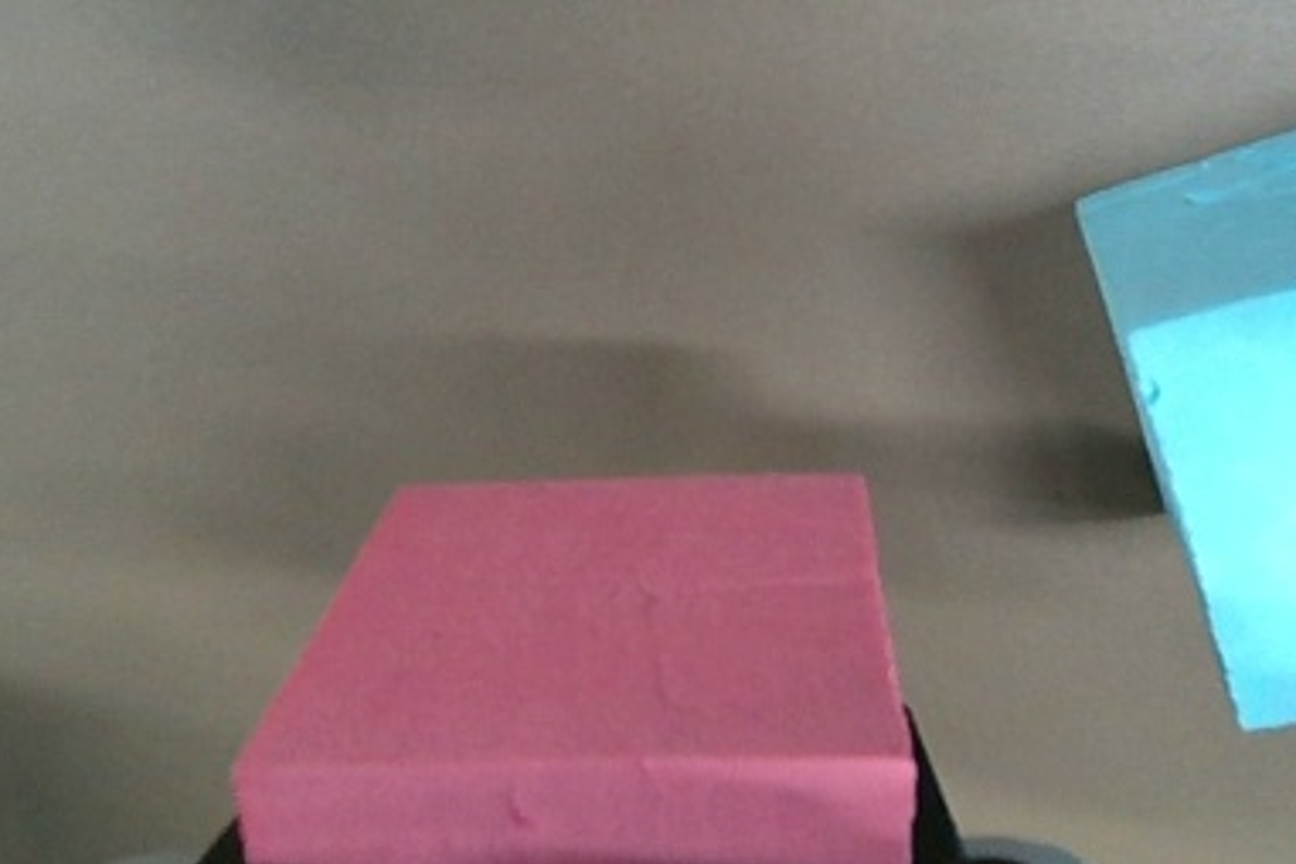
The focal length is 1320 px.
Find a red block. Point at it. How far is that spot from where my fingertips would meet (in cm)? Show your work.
Where the fingertips would meet: pixel (612, 756), depth: about 16.4 cm
Red block: pixel (579, 780), depth: about 10.9 cm
Forward = object depth - fingertip depth = 10.9 - 16.4 = -5.5 cm
Right of the fingertips: about 0.1 cm
Down from the fingertips: about -1.8 cm
Total distance = sqrt(forward^2 + right^2 + down^2) = sqrt((-5.5)^2 + 0.1^2 + (-1.8)^2) = 5.8 cm
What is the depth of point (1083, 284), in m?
0.209
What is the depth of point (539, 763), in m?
0.109
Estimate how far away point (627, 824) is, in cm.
11.0
